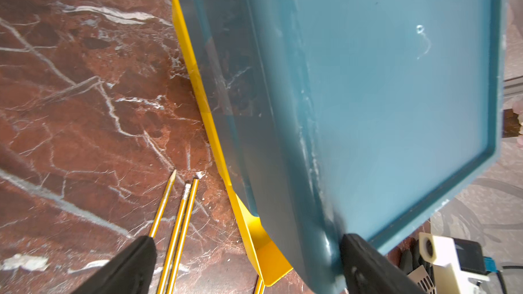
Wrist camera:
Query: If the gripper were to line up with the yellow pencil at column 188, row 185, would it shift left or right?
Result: left
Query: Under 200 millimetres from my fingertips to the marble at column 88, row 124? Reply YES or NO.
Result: NO
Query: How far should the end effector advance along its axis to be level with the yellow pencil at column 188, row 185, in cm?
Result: 14.5
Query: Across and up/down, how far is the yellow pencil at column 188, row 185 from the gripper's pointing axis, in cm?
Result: left: 8.1, down: 8.7
